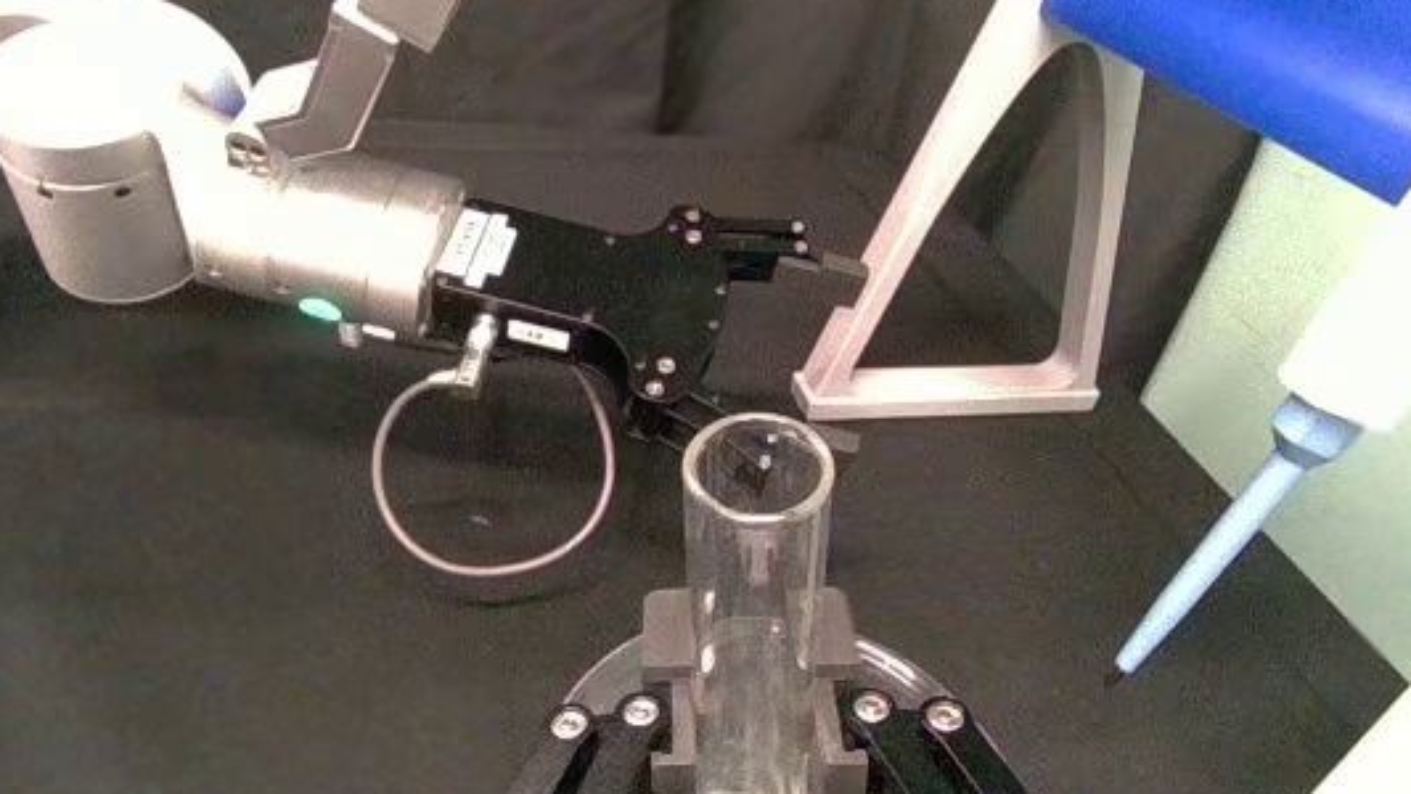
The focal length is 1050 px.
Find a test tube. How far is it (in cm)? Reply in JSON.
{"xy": [761, 469], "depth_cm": 13.3}
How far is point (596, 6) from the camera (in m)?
0.766
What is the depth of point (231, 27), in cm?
74.5
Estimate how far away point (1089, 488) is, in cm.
49.6
